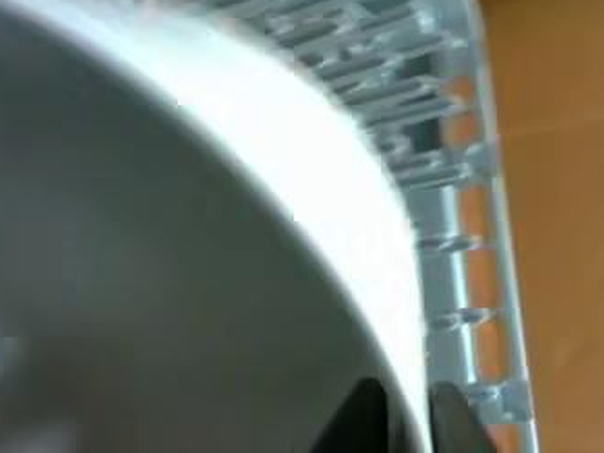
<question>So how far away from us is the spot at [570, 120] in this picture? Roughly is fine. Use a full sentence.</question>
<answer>From the viewpoint of this photo, the spot at [570, 120] is 0.66 metres away.</answer>
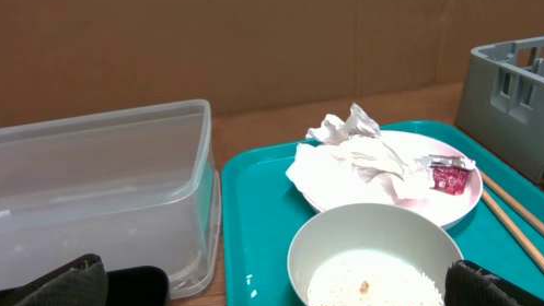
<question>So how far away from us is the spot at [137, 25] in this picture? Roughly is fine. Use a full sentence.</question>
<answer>From the viewpoint of this photo, the spot at [137, 25] is 0.55 metres away.</answer>
